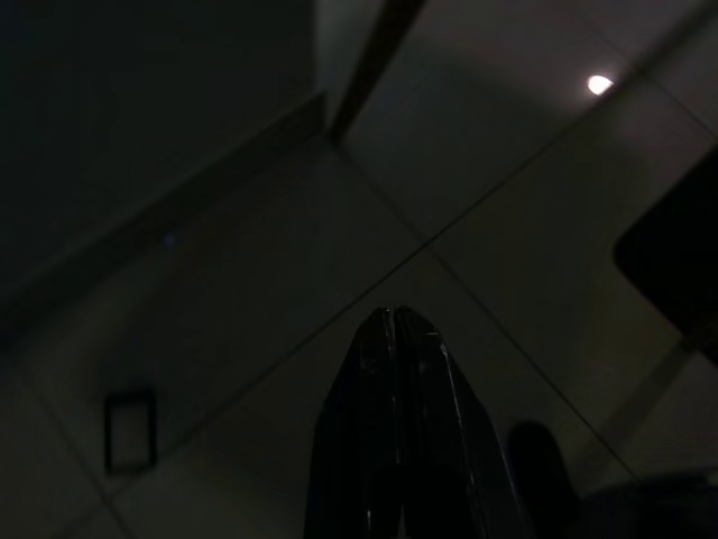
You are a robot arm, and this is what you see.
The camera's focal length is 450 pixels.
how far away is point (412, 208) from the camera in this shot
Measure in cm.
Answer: Estimated at 77.6 centimetres.
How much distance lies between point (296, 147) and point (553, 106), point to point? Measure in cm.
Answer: Straight line: 50.5 centimetres.
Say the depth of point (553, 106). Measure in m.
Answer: 0.868 metres, roughly.
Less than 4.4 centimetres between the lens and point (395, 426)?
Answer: No
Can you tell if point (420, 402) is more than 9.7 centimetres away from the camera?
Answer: No
